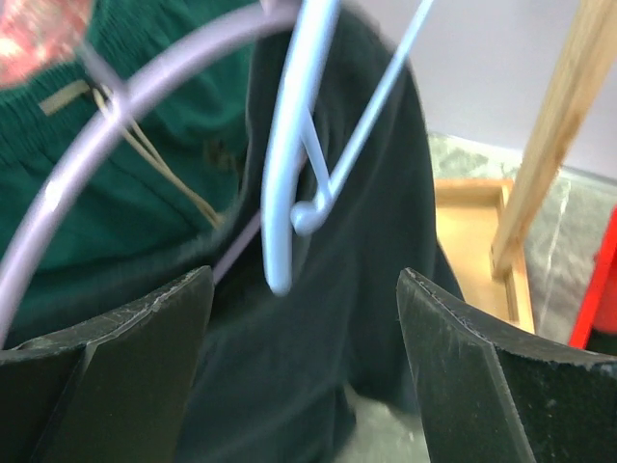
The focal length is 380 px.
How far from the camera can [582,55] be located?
24.8 cm

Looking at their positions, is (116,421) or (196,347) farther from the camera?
(196,347)

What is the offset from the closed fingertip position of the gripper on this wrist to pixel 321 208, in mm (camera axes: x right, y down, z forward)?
(8, -28, 29)

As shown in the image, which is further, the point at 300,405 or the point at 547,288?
the point at 547,288

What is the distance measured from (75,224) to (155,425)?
0.254 meters

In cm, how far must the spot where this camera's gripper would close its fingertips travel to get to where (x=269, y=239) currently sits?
2.0

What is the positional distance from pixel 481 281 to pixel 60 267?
491mm

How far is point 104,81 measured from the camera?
11.43 inches

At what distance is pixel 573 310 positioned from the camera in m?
0.486

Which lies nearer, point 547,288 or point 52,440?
point 52,440

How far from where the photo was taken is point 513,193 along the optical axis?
41.9 cm

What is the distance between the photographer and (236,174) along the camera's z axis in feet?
1.520

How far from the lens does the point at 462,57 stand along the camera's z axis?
0.561m

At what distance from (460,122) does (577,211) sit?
23.5 cm

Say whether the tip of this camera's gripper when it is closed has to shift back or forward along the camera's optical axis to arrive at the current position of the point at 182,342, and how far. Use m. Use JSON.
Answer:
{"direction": "back", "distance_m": 0.032}

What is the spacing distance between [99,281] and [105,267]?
1.3 cm

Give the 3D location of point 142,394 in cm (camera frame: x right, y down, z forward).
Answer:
(-4.2, 4.0, 9.1)

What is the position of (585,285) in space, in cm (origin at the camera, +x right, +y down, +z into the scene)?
(35.9, 7.5, 50.0)

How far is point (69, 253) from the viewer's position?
0.295m

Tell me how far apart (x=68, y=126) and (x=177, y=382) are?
0.250m

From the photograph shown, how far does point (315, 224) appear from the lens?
177 millimetres

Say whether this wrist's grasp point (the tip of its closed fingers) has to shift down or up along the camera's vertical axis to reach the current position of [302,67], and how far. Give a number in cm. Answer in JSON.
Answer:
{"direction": "up", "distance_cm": 7.7}

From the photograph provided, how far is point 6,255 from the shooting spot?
0.848ft

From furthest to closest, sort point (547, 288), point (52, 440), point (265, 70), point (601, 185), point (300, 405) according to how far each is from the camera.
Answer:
point (601, 185)
point (547, 288)
point (300, 405)
point (265, 70)
point (52, 440)

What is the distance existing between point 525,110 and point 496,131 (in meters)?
0.066

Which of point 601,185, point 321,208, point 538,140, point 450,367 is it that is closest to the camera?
point 450,367

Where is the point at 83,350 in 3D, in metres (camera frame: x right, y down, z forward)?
(-0.044, 0.023, 0.070)
